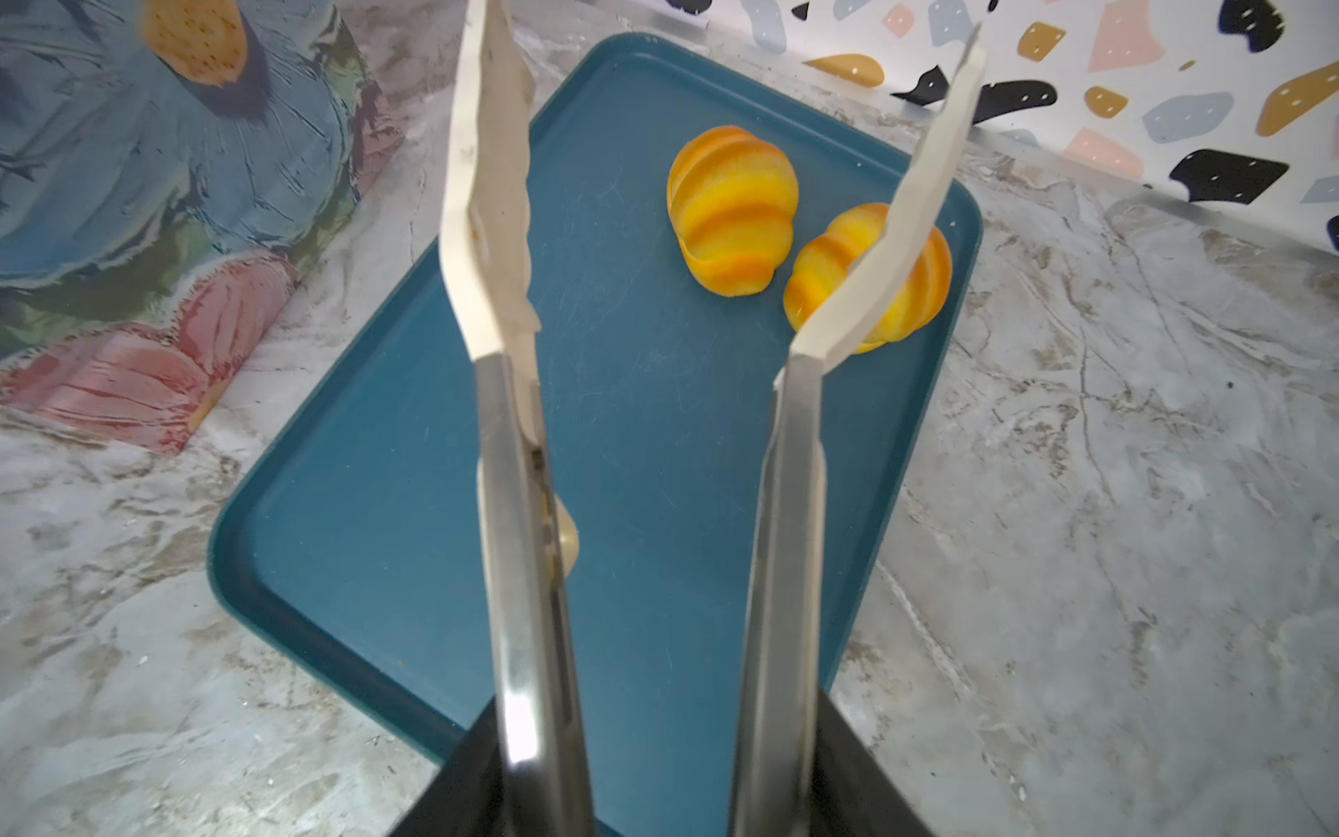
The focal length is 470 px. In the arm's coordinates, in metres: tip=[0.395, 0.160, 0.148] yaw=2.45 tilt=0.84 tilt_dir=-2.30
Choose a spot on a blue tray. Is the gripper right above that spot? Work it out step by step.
Blue tray: at (346, 568)
Going straight down, the gripper lands at: (642, 643)
Gap right in the picture ~ -0.134 m
Gap up in the picture ~ 0.030 m
Picture right, in the arm's axes = (cos(yaw), sin(yaw)) = (cos(2.45), sin(2.45)) = (-0.770, 0.638)
Picture up, in the arm's axes = (-sin(yaw), cos(yaw)) = (-0.638, -0.770)
Move = gap right * picture right + gap up * picture up = -0.134 * (-0.770, 0.638) + 0.030 * (-0.638, -0.770) = (0.084, -0.109) m
New position = tip + move = (0.395, 0.160) + (0.084, -0.109) = (0.479, 0.051) m
Length of the move = sqrt(0.084**2 + (-0.109)**2) = 0.138 m
Lined up (within 0.02 m)? 0.138 >= 0.02, so no
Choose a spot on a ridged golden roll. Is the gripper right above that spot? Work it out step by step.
Ridged golden roll: at (732, 190)
Going straight down, the gripper lands at: (642, 643)
Gap right in the picture ~ 0.041 m
Gap up in the picture ~ 0.191 m
Picture right, in the arm's axes = (cos(yaw), sin(yaw)) = (cos(2.45), sin(2.45)) = (-0.770, 0.638)
Picture up, in the arm's axes = (-sin(yaw), cos(yaw)) = (-0.638, -0.770)
Move = gap right * picture right + gap up * picture up = 0.041 * (-0.770, 0.638) + 0.191 * (-0.638, -0.770) = (-0.153, -0.121) m
New position = tip + move = (0.395, 0.160) + (-0.153, -0.121) = (0.242, 0.039) m
Length of the move = sqrt((-0.153)**2 + (-0.121)**2) = 0.195 m
Lined up (within 0.02 m)? 0.195 >= 0.02, so no
